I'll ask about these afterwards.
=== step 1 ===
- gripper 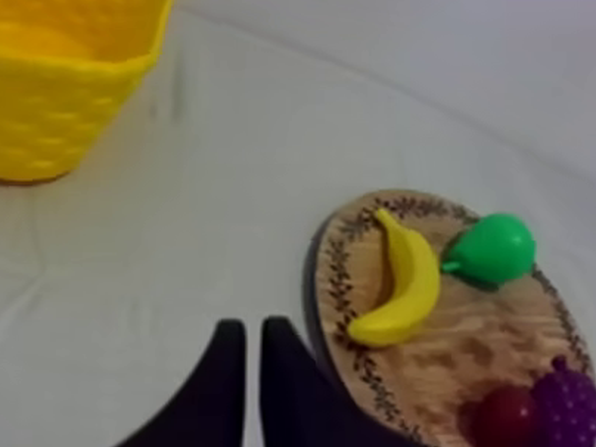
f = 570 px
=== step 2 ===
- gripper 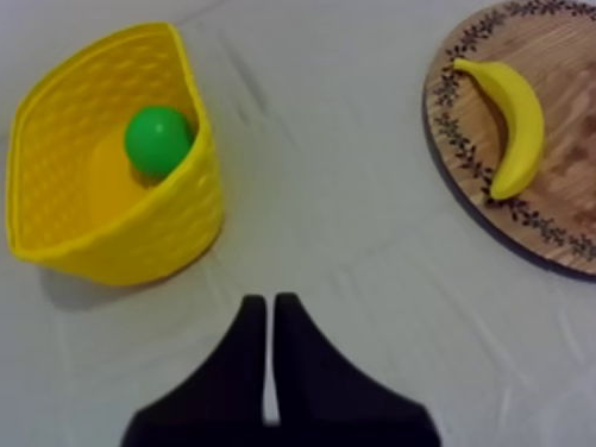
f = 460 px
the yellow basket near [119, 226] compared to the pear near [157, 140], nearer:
The yellow basket
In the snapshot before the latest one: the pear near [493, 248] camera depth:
51.2 cm
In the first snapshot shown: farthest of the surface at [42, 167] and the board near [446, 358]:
The board near [446, 358]
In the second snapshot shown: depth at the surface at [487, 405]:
29.9 cm
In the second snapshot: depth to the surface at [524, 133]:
34.7 cm
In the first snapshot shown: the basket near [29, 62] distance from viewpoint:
29.9 cm
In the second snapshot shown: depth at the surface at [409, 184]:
39.5 cm
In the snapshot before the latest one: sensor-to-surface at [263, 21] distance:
69.5 cm
